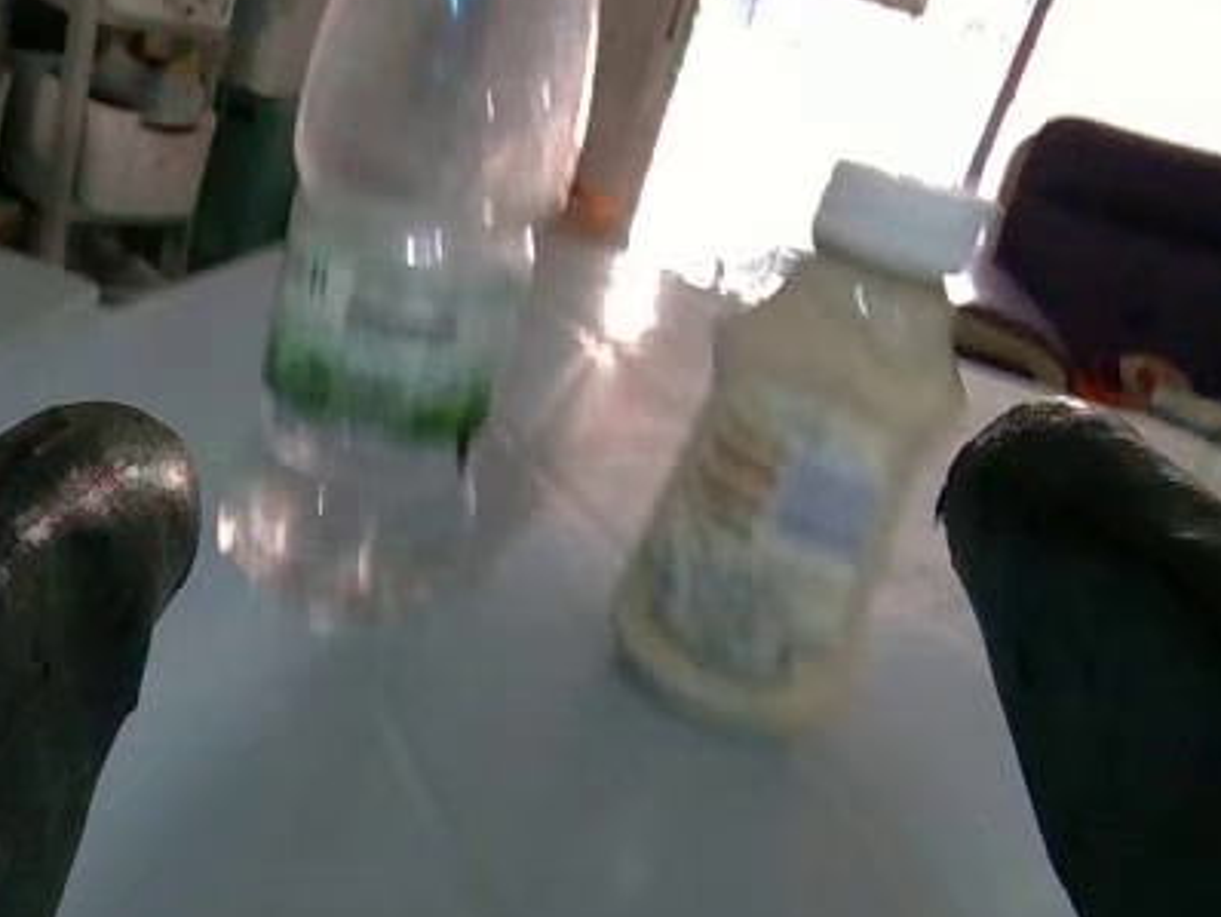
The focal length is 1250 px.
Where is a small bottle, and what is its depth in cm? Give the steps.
Location: (783, 479)
Endpoints: (707, 715), (910, 182)
Size in the image = sqrt((910 - 707)^2 + (715 - 182)^2) = 570 px
True size: about 12.5 cm
Distance = focal length * true size / size in the image = 1250 * 12.5 / 570 = 27.4 cm
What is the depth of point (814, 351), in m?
0.26
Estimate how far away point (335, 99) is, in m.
0.25
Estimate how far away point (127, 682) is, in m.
0.09
